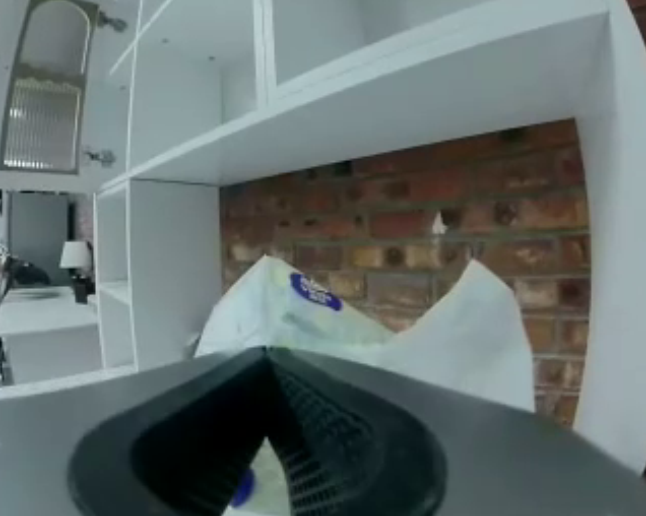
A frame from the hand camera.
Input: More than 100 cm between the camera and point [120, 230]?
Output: no
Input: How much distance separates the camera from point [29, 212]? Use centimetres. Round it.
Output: approximately 184 cm
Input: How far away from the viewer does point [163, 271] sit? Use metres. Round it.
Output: approximately 0.60 m
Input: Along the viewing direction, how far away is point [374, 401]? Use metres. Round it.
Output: approximately 0.08 m
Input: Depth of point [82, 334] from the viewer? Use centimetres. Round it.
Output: approximately 114 cm
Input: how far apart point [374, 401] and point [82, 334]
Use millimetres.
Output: approximately 1538 mm
